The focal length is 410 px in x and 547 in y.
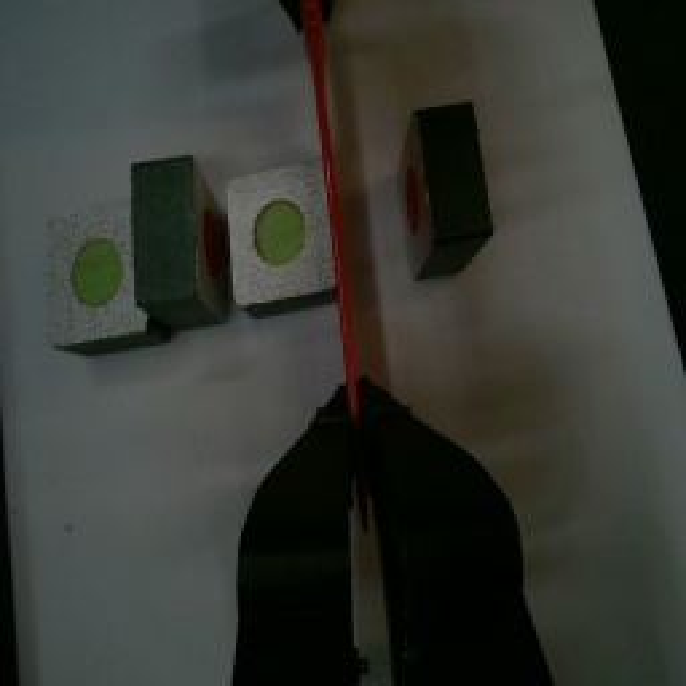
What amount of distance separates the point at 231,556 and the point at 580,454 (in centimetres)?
13.6

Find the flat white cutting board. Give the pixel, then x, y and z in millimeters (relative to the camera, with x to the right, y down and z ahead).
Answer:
[550,403], at (80, 16, 159)

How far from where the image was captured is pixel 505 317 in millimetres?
161

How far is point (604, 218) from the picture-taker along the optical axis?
16.3cm

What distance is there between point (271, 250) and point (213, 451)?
0.207 ft

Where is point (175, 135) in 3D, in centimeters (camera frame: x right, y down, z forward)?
(-6.7, -6.4, 16.3)

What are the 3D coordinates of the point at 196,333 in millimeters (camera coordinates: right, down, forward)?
(-56, -5, 159)

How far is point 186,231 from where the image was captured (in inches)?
5.04

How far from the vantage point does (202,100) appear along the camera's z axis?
0.164m

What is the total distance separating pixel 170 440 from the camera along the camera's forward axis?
157mm

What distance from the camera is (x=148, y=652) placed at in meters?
0.152

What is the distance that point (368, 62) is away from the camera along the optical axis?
16.5 cm

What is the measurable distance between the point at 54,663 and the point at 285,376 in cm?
11.6

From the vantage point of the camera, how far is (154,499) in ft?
0.510

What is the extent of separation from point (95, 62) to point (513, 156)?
17.0 centimetres
